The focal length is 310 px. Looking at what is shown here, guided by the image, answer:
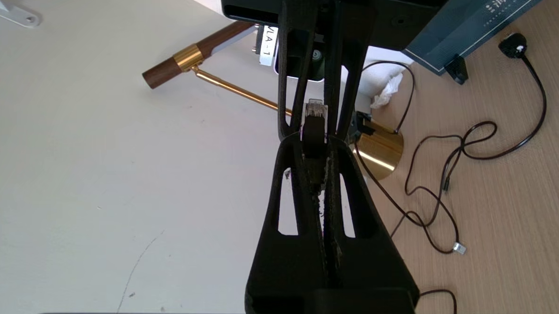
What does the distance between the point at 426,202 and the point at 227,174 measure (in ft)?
1.147

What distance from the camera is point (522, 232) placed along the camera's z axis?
0.344 meters

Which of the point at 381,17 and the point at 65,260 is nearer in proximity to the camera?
the point at 381,17

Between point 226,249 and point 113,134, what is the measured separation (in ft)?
0.909

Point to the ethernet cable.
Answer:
(313, 125)

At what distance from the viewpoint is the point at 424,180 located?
520 mm

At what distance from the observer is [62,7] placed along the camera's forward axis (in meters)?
0.611

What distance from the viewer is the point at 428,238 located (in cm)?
45.7

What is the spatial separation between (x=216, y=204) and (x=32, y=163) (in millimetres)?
281

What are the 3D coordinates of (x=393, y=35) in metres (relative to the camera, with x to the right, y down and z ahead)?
(0.067, -0.072, 0.178)

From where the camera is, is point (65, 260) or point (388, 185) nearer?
point (65, 260)

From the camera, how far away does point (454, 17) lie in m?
0.495

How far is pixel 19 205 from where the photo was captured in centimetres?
43.4

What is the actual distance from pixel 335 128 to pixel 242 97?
0.567 meters

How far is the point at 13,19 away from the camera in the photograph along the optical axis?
1.826 feet

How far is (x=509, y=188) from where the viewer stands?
1.238ft

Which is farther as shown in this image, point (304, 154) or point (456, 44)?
point (456, 44)

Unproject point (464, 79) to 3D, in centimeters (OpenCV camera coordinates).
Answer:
(31.9, -13.3, 51.8)
